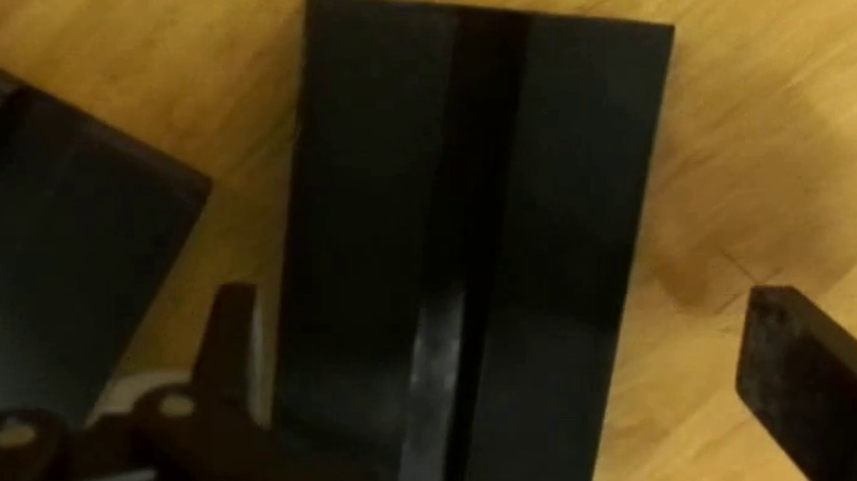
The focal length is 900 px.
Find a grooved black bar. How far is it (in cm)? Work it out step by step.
Pixel: (475, 110)
Edges: (288, 246), (627, 277)
Apparent size = √((627 − 288)² + (277 − 246)²) = 340 px
Actual size ≈ 6.4 cm
Depth = focal length × actual size / apparent size = 900 × 6.4 / 340 = 16.9 cm
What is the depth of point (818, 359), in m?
0.137
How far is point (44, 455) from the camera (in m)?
0.104
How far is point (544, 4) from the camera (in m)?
0.167
